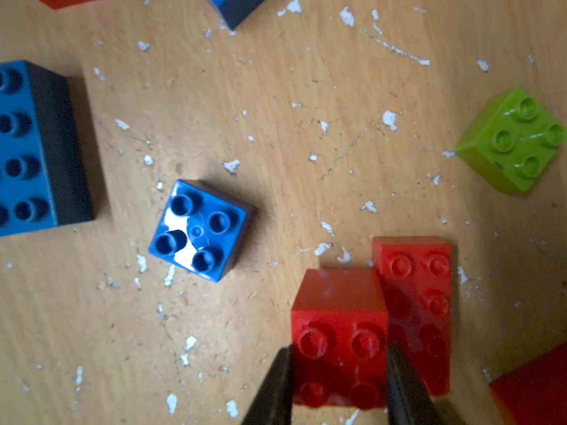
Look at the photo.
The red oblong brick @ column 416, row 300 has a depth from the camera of 11.5 cm.
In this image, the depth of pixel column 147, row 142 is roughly 14.4 cm.
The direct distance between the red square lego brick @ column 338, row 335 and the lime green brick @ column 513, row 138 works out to 10.0 cm.
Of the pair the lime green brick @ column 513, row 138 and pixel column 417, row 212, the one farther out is pixel column 417, row 212.
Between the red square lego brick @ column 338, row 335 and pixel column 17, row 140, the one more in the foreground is the red square lego brick @ column 338, row 335.
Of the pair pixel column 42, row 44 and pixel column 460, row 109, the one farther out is pixel column 42, row 44.
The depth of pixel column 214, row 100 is 13.8 cm.
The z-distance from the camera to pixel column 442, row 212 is 12.9 cm.
